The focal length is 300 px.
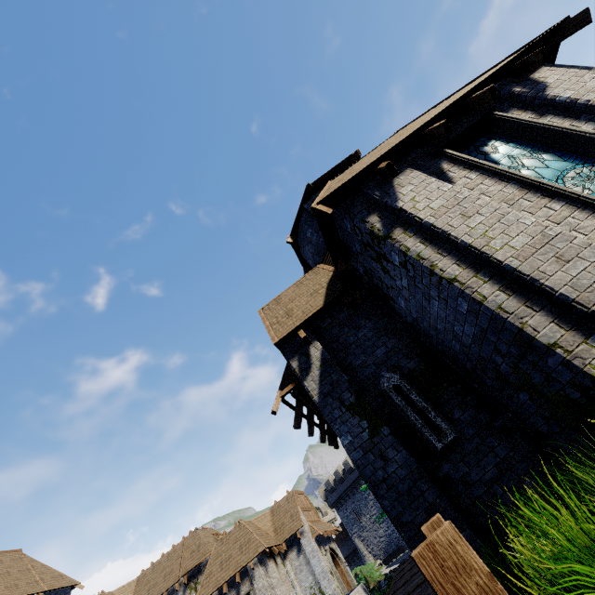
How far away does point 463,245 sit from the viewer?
476 centimetres

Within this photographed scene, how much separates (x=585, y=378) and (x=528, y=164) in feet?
13.7

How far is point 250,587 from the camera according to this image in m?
22.7

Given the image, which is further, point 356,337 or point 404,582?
point 404,582

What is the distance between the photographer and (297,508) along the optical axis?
27.6 metres

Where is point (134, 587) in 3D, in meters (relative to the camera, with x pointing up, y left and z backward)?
(-28.37, 15.98, -29.14)

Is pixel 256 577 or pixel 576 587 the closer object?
pixel 576 587

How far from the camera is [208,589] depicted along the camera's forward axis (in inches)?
920

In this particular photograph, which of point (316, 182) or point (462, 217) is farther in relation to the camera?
point (316, 182)

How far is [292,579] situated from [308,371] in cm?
2684

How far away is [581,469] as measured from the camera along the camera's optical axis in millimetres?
3379

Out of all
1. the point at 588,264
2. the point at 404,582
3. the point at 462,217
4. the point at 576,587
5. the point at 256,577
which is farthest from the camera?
the point at 256,577

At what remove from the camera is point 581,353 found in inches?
140

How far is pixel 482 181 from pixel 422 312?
8.93ft

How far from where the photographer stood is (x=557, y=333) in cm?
377

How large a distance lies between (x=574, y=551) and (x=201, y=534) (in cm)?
3706

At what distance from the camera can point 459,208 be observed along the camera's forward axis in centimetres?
512

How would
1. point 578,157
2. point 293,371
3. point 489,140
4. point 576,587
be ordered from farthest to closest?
point 293,371
point 489,140
point 578,157
point 576,587

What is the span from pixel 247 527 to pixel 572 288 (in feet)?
101

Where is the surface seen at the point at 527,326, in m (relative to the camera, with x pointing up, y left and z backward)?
(-0.39, -3.04, -3.94)

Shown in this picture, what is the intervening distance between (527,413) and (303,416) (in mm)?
5810

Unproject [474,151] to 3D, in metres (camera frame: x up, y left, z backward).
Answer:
(3.11, -3.76, -6.32)

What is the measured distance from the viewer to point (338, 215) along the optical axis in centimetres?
673
